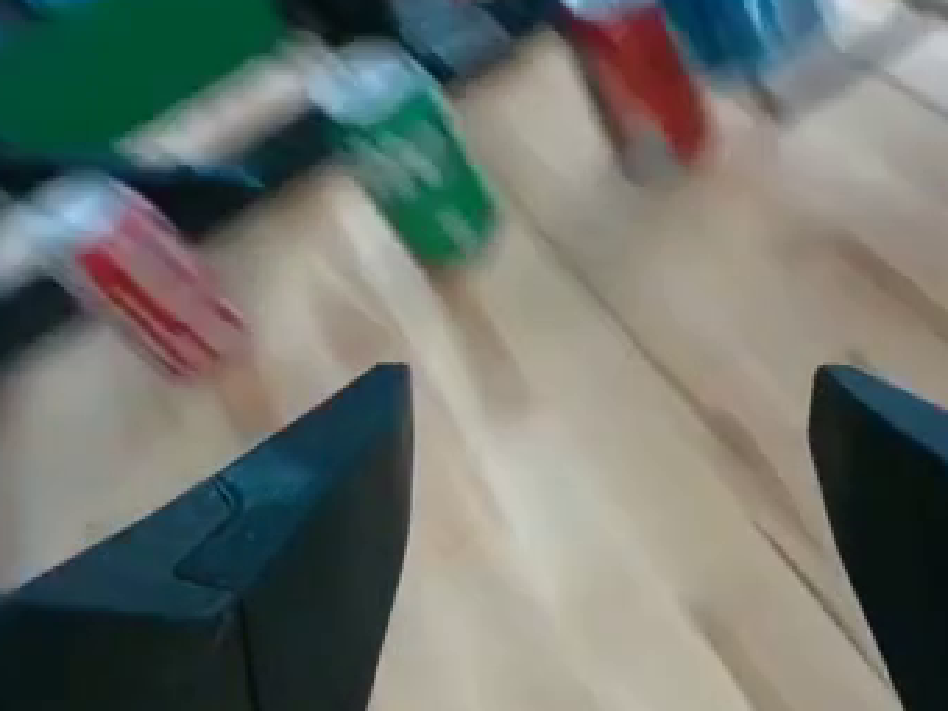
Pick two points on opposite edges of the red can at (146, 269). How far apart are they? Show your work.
Real span ≈ 6.0 cm
Endpoints: (100, 316), (179, 237)
Span in pixels = √((179 - 100)² + (316 - 237)²) = 112 px
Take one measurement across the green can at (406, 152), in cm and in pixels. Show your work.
Real span ≈ 5.6 cm
Endpoints: (358, 178), (452, 128)
Span in pixels = √((452 - 358)² + (178 - 128)²) = 106 px
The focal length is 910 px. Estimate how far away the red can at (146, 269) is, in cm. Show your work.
Depth = focal length × real span / span in pixels = 910 × 6.0 / 112 = 48.8 cm
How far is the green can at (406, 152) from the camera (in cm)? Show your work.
Depth = focal length × real span / span in pixels = 910 × 5.6 / 106 = 48.1 cm
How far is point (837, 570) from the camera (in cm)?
35.7
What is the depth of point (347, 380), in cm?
51.3
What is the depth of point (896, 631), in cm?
8.8
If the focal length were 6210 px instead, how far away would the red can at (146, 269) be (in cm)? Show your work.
Depth = focal length × real span / span in pixels = 6210 × 6.0 / 112 = 332.7 cm
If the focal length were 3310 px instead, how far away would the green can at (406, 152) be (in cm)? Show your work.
Depth = focal length × real span / span in pixels = 3310 × 5.6 / 106 = 174.9 cm
